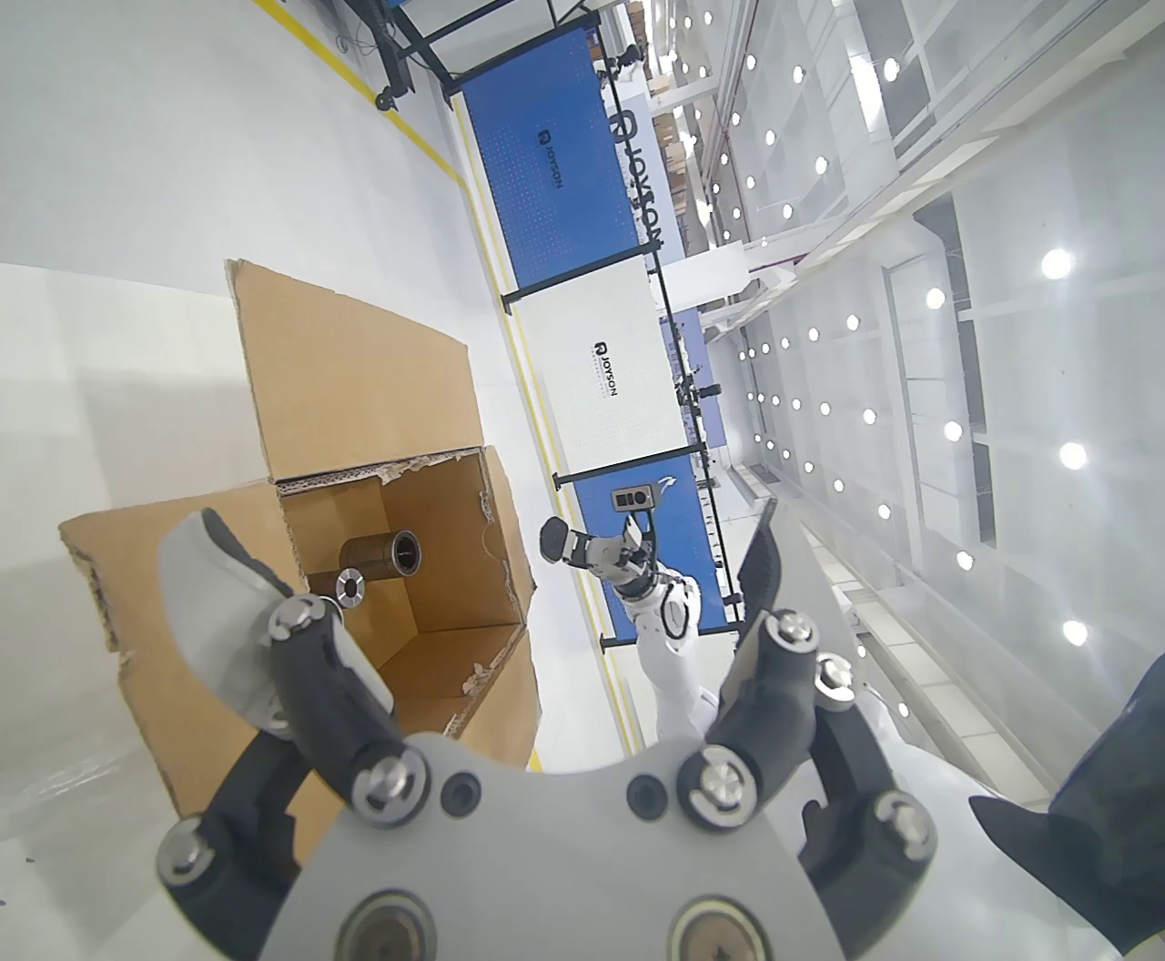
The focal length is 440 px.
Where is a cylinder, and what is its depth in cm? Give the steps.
Position in the image: (378, 555)
Opposite edges: (340, 561), (420, 551)
Size in the image = √((420 - 340)² + (561 - 551)²) = 81 px
Real size ≈ 8.4 cm
Depth = focal length · real size / size in the image = 440 · 8.4 / 81 = 45.6 cm
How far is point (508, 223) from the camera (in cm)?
298.3
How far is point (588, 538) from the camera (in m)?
0.58
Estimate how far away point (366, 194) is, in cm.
175.2
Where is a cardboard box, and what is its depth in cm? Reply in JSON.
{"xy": [369, 425], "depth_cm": 31.0}
